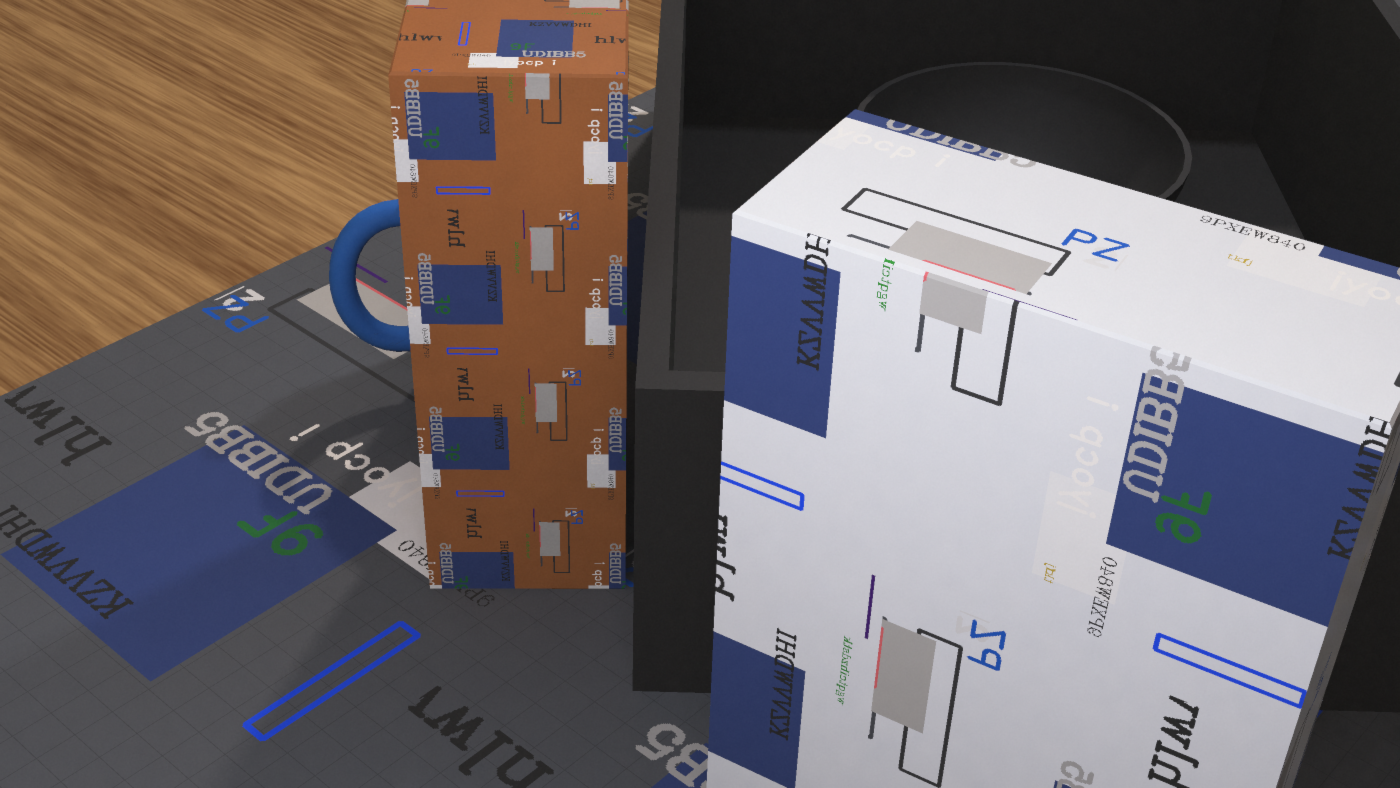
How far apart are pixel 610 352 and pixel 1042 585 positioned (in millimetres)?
192

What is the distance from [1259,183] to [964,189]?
491 mm

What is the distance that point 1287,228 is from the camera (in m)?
0.82

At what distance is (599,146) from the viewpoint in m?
0.51

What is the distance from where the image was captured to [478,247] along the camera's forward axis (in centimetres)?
53.1

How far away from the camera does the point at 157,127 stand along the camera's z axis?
2.15 metres

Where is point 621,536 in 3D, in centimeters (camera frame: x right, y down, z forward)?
(-2.6, 4.8, 59.9)

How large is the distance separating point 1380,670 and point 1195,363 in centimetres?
26.0

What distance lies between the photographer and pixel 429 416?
1.862ft

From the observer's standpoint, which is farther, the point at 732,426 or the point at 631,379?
the point at 631,379

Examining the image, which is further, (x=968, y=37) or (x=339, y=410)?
(x=968, y=37)

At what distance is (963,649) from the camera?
427 mm

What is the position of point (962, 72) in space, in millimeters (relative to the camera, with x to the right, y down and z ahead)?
(124, -152, 847)

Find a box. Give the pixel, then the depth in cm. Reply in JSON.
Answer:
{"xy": [517, 284], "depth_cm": 53.9}

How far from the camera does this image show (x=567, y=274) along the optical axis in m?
0.54

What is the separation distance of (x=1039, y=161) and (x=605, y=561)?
0.35 metres

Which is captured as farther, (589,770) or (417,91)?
(589,770)

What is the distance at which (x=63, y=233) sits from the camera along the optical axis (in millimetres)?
1953
